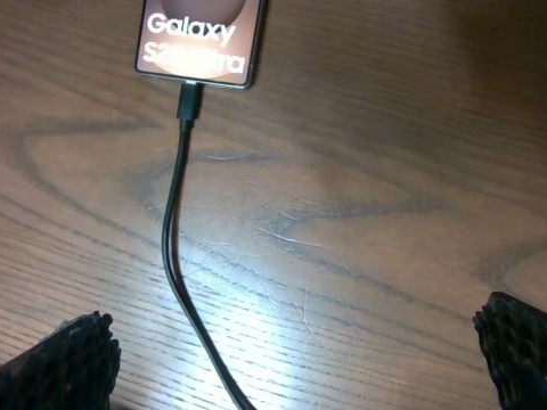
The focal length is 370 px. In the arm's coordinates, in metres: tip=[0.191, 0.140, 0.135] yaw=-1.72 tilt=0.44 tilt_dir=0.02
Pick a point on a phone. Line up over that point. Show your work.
Phone: at (199, 33)
Spot straight below the gripper: (302, 258)
Gap right in the picture ≈ -0.065 m
Gap up in the picture ≈ 0.143 m
Picture right, in the arm's axes = (cos(yaw), sin(yaw)) = (cos(-1.72), sin(-1.72)) = (-0.149, -0.989)
Picture up, in the arm's axes = (-sin(yaw), cos(yaw)) = (0.989, -0.149)
Move = gap right × picture right + gap up × picture up = -0.065 × (-0.149, -0.989) + 0.143 × (0.989, -0.149) = (0.151, 0.043) m
New position = tip + move = (0.191, 0.140) + (0.151, 0.043) = (0.342, 0.183) m
Length of the move = √(0.151² + 0.043²) = 0.157 m
Lined up before moving (within 0.02 m)? 0.157 ≥ 0.02, so no
